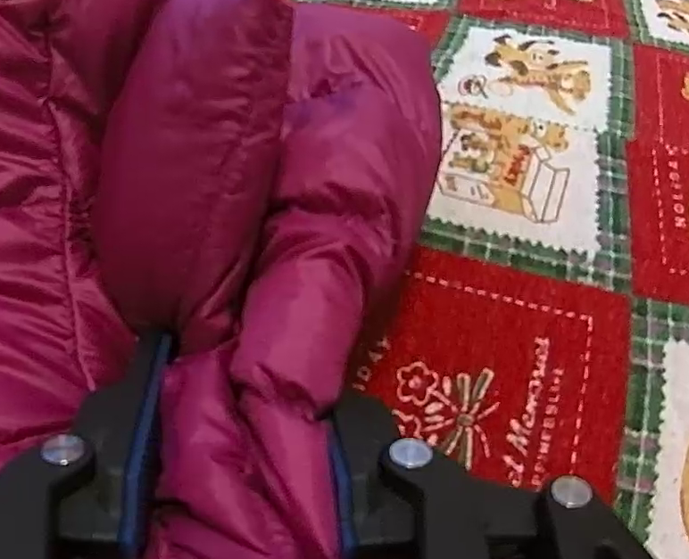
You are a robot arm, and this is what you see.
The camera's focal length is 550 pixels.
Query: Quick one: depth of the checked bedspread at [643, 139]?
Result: 19.1 centimetres.
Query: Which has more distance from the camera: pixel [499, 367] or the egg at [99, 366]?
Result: No egg in view, so I can't say.
